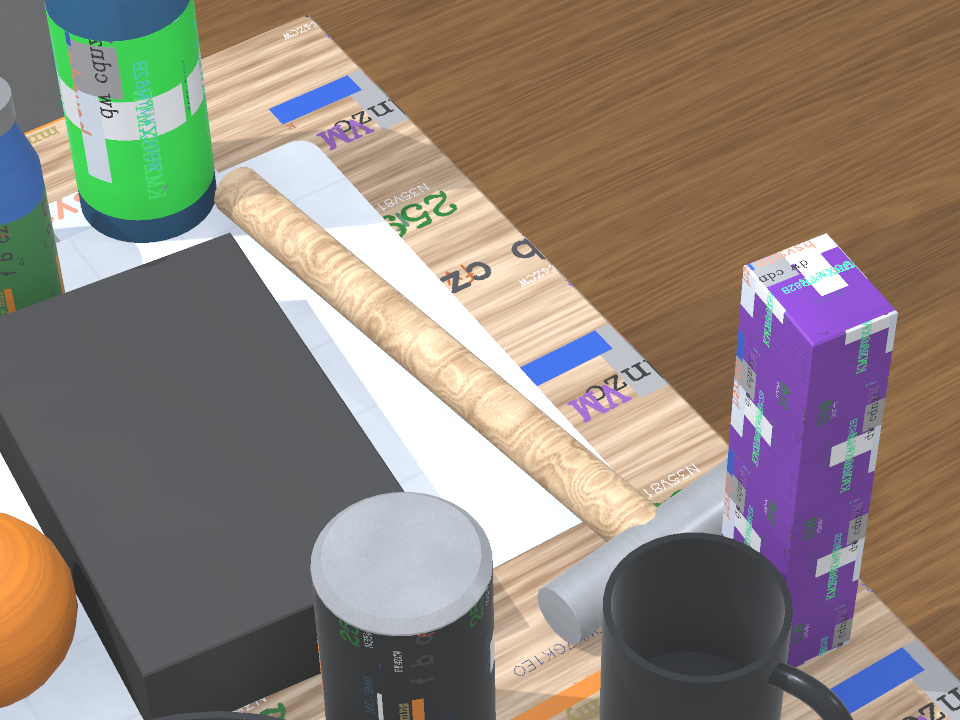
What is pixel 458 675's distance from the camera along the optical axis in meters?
0.932

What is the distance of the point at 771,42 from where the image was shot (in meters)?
2.307

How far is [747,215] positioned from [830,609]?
45.65 inches

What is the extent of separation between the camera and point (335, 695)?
3.121ft

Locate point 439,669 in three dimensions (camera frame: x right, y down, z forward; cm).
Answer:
(-1.5, 11.2, 92.3)

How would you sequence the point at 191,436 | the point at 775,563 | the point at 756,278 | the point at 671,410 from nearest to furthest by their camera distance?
the point at 756,278, the point at 775,563, the point at 191,436, the point at 671,410

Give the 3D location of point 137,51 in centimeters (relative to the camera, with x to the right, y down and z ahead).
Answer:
(-15.1, -13.6, 112.8)

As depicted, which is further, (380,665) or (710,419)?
(710,419)

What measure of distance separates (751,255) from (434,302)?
97.2 cm

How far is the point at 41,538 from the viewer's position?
1011 mm

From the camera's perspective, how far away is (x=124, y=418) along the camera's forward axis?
3.519 ft

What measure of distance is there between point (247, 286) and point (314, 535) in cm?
14.6

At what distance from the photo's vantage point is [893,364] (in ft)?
6.668

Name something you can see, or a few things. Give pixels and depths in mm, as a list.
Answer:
- hammer (479, 403): 1107 mm

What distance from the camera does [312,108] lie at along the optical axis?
1276 millimetres

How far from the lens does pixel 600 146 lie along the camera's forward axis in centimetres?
221.5

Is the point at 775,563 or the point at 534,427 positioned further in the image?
the point at 534,427

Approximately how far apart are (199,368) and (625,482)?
0.188 meters
